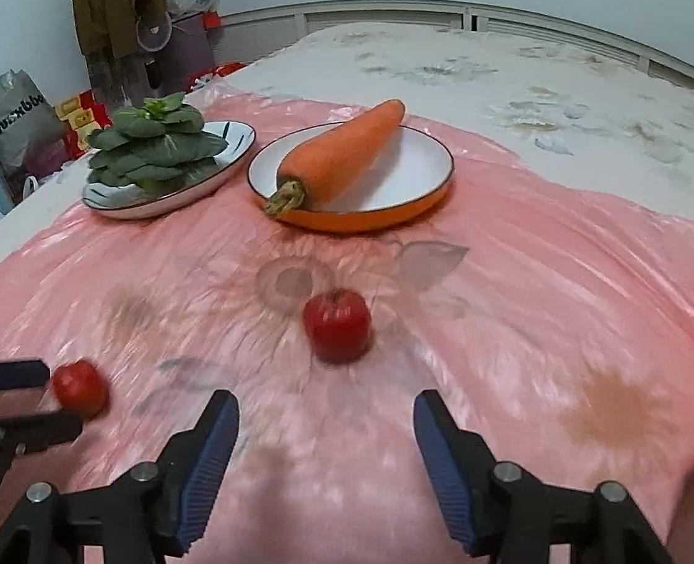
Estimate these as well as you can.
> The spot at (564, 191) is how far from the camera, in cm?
Maybe 28cm.
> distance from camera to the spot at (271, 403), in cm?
The depth is 17cm.
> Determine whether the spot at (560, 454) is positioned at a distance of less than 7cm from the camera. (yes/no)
no
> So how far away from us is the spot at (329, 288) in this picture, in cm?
I'd say 22cm.
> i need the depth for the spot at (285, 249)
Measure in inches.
Maybe 10in.
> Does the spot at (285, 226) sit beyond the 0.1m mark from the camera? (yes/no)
yes
